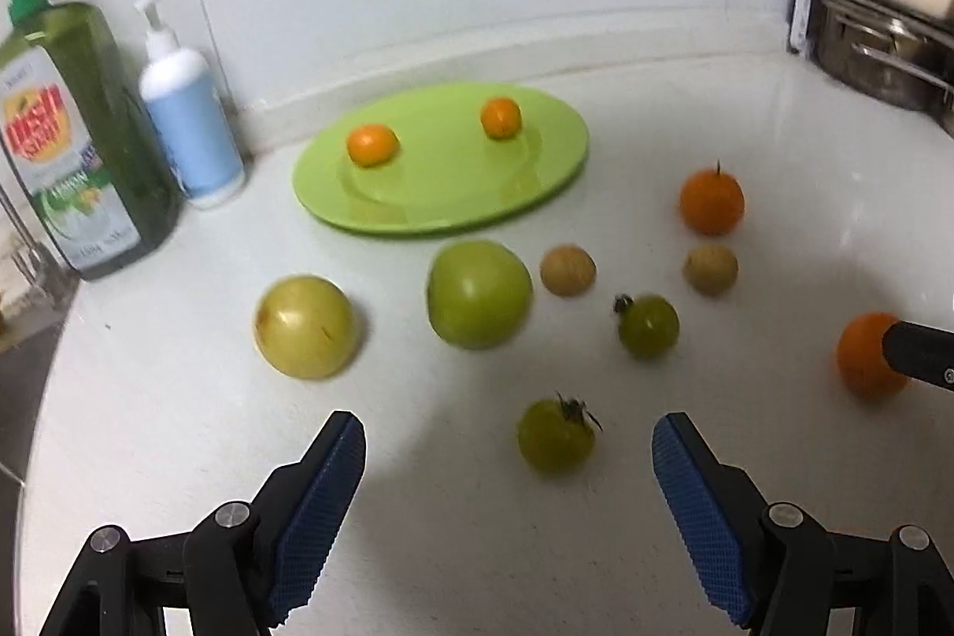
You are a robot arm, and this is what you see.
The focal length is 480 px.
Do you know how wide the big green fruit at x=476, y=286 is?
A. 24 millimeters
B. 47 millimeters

B

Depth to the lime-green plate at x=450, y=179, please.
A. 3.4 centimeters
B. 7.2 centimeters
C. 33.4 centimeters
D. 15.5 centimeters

C

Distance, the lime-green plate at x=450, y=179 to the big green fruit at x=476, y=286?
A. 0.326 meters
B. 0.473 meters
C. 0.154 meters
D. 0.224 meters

C

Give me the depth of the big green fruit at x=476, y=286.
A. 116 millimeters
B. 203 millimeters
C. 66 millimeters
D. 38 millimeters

B

